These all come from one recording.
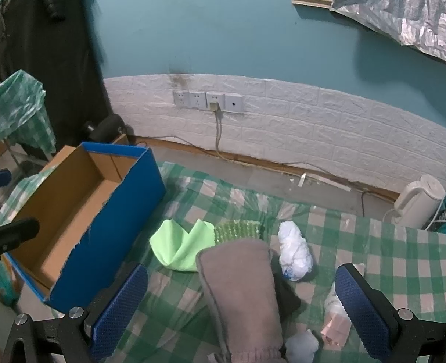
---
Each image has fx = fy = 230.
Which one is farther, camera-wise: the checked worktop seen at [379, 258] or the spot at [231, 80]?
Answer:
spot at [231, 80]
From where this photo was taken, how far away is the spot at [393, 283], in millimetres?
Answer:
273
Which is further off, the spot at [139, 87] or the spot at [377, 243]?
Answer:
spot at [139, 87]
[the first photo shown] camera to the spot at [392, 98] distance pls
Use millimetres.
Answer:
571
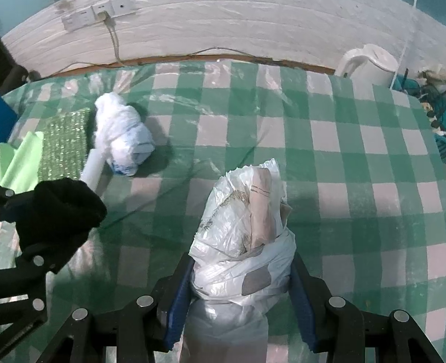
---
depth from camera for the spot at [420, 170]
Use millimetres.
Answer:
181
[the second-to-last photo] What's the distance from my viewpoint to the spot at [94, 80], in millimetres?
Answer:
1021
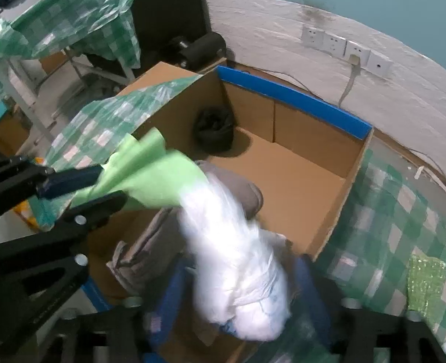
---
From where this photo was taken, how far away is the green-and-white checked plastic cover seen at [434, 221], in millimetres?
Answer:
218
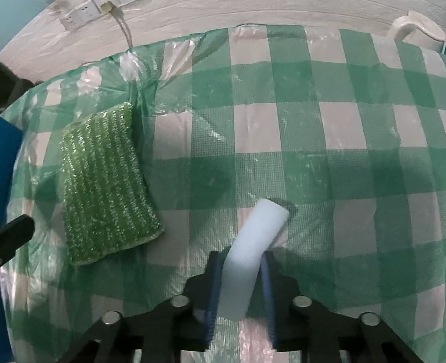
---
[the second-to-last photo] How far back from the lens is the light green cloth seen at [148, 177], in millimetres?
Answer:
158
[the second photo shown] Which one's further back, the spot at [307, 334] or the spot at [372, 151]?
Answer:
spot at [372, 151]
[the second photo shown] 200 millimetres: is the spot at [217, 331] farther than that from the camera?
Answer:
No.
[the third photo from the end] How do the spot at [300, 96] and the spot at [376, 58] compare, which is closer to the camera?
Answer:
spot at [300, 96]
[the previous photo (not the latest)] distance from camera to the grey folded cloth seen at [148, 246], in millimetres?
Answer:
231
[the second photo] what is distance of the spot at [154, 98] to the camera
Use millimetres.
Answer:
235
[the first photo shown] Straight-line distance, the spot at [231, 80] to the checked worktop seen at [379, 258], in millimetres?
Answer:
772
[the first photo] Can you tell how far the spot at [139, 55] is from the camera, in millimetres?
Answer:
888
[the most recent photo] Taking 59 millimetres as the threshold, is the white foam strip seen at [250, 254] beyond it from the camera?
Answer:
Yes.
